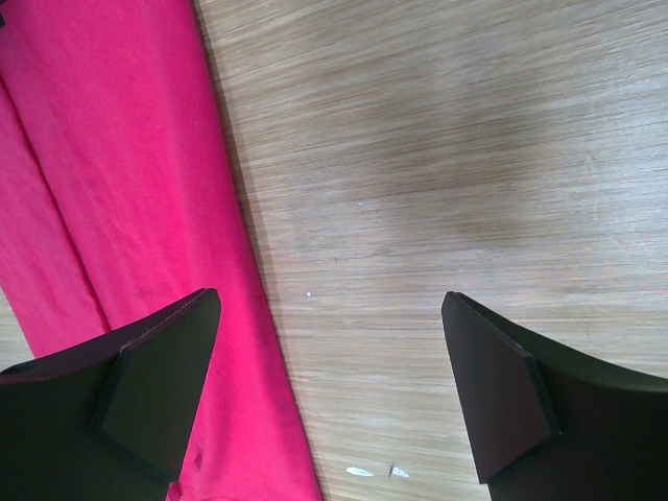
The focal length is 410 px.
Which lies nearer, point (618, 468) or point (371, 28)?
point (618, 468)

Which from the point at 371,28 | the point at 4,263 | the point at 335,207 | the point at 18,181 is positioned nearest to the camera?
the point at 371,28

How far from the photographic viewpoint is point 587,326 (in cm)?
16.9

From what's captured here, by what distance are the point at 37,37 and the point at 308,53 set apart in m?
0.152

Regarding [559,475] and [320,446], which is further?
[320,446]

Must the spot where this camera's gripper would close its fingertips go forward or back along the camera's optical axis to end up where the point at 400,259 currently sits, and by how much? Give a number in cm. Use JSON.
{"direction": "forward", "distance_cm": 3.9}

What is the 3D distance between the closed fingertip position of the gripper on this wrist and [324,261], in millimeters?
56

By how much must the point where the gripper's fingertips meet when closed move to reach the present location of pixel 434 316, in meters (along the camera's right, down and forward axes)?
(0.050, 0.014, 0.045)

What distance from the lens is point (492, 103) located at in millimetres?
149

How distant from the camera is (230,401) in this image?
0.887 ft

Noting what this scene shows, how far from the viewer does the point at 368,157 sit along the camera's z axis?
0.175 m

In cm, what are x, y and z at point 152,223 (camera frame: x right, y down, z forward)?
(-10.4, -1.5, 23.2)

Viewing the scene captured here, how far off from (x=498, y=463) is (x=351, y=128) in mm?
131

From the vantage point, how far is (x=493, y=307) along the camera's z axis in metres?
0.181

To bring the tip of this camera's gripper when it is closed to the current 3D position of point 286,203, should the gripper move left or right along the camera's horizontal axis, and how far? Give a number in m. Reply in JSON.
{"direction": "left", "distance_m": 0.021}

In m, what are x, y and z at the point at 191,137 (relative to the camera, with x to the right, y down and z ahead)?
(-0.069, -0.054, 0.196)

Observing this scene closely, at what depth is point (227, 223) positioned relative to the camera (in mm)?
207

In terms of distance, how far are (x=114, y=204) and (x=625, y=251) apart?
0.255 meters

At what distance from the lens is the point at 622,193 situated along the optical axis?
0.145 m

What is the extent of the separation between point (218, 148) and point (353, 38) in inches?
3.11

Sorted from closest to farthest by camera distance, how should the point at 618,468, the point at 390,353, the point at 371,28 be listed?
1. the point at 618,468
2. the point at 371,28
3. the point at 390,353

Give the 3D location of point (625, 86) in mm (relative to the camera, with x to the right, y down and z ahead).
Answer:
(95, -54, 133)

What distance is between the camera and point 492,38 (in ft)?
0.463

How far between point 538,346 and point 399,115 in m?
0.106

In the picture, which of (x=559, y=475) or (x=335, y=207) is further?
(x=335, y=207)

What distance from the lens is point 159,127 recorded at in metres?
0.204

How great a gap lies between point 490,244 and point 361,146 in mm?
68
